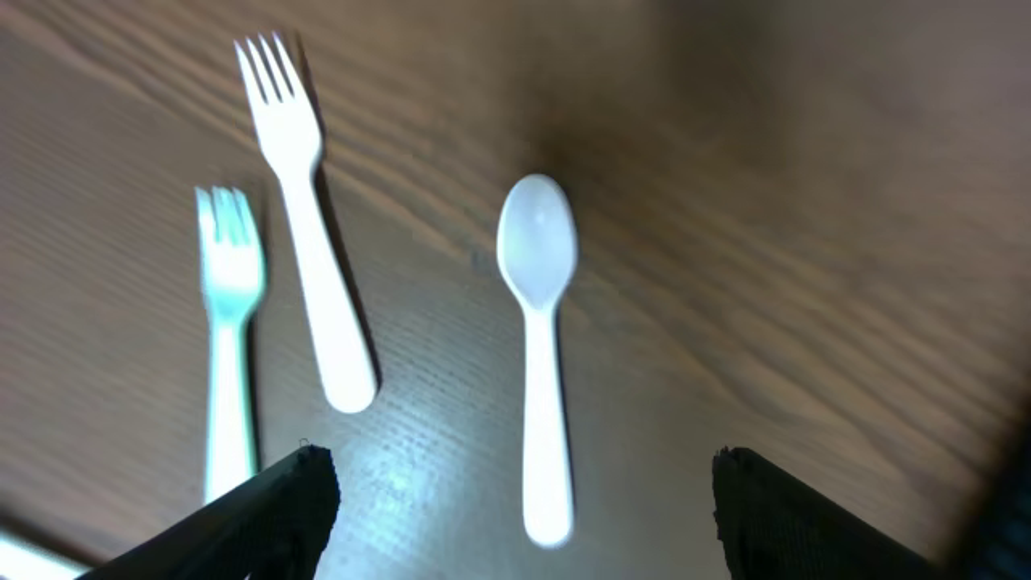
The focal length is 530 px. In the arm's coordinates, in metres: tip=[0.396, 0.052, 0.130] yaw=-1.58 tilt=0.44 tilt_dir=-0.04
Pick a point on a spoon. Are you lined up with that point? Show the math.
Spoon: at (535, 227)
Going straight down, the gripper lands at: (512, 363)
Offset right in the image ~ 0.008 m
Offset up in the image ~ 0.059 m
Image right, in the arm's axes = (cos(yaw), sin(yaw)) = (cos(-1.58), sin(-1.58)) = (-0.009, -1.000)
Image up, in the arm's axes = (-sin(yaw), cos(yaw)) = (1.000, -0.009)
Move = offset right * image right + offset up * image up = 0.008 * (-0.009, -1.000) + 0.059 * (1.000, -0.009) = (0.059, -0.009) m
New position = tip + move = (0.396, 0.052) + (0.059, -0.009) = (0.455, 0.043) m
Distance to move = sqrt(0.059**2 + (-0.009)**2) = 0.060 m
Lined up (within 0.02 m)? 0.060 >= 0.02, so no
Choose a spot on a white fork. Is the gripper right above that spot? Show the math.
White fork: at (281, 105)
Going straight down, the gripper lands at: (512, 363)
Offset right in the image ~ -0.102 m
Offset up in the image ~ 0.111 m
Image right, in the arm's axes = (cos(yaw), sin(yaw)) = (cos(-1.58), sin(-1.58)) = (-0.009, -1.000)
Image up, in the arm's axes = (-sin(yaw), cos(yaw)) = (1.000, -0.009)
Move = offset right * image right + offset up * image up = -0.102 * (-0.009, -1.000) + 0.111 * (1.000, -0.009) = (0.112, 0.101) m
New position = tip + move = (0.396, 0.052) + (0.112, 0.101) = (0.508, 0.153) m
Distance to move = sqrt(0.112**2 + 0.101**2) = 0.151 m
Lined up (within 0.02 m)? 0.151 >= 0.02, so no
